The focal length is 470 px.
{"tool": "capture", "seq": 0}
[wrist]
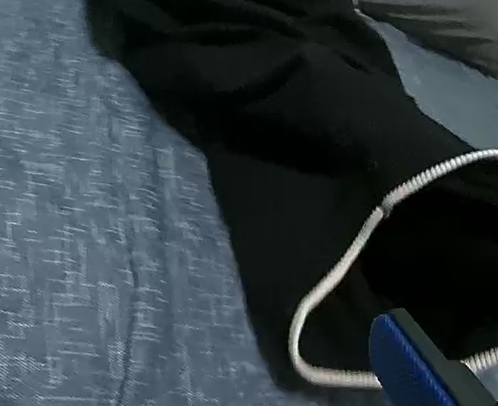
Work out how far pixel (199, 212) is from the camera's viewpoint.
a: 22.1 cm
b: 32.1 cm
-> b
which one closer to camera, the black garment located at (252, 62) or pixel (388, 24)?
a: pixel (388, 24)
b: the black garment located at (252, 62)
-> b
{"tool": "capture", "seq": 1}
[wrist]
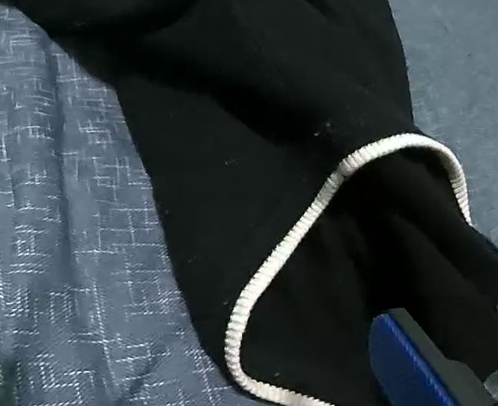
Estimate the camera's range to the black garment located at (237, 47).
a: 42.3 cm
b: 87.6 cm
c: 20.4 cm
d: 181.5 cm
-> c
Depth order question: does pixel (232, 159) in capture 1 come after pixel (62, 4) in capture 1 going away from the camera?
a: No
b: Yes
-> a
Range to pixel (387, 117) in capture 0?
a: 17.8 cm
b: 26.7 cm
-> b
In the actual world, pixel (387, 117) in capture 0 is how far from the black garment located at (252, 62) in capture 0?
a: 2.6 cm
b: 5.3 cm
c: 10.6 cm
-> c
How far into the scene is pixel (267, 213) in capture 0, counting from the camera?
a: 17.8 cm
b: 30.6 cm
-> b
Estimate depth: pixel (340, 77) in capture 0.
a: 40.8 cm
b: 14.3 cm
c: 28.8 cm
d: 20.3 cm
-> c
